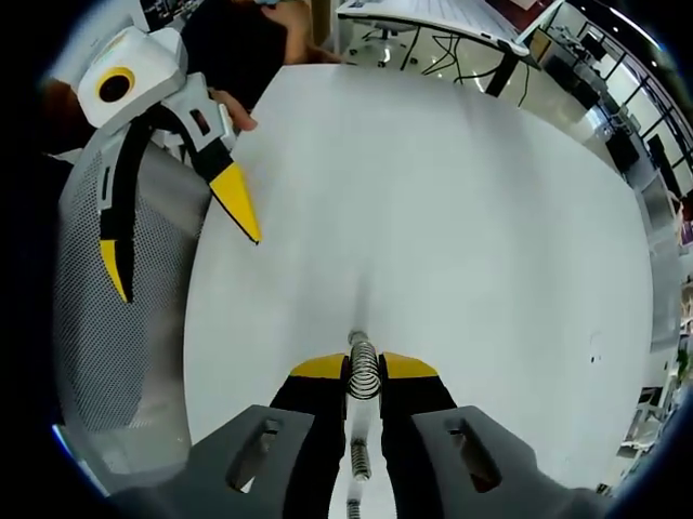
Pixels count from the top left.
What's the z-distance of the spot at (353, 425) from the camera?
Looks like 174 mm.
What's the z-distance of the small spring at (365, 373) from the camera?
Looks like 102 mm.
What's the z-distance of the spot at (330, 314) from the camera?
Looks like 203 mm.
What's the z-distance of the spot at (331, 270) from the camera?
Looks like 214 mm.
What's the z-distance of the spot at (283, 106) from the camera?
Looks like 272 mm.
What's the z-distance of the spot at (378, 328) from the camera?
Looks like 201 mm.
